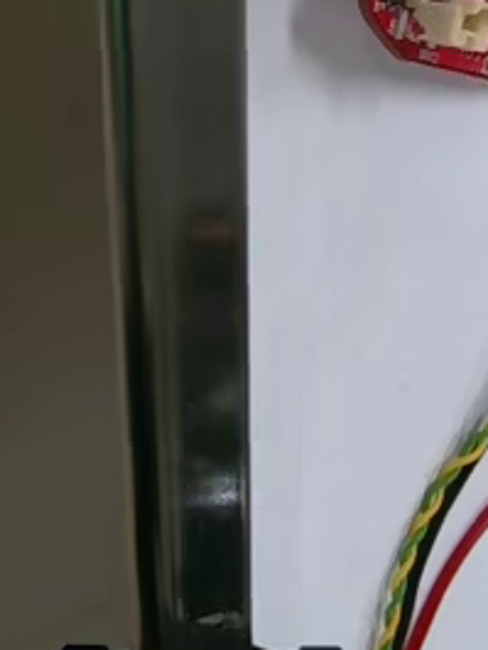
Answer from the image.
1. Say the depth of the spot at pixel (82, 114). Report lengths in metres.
0.119 metres
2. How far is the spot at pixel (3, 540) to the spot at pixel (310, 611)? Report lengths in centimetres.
6.8 centimetres
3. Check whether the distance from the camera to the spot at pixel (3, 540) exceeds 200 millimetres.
no
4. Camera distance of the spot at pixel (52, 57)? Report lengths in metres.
0.114 metres
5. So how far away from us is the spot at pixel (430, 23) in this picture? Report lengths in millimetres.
136 millimetres
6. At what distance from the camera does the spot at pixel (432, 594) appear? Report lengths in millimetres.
208 millimetres
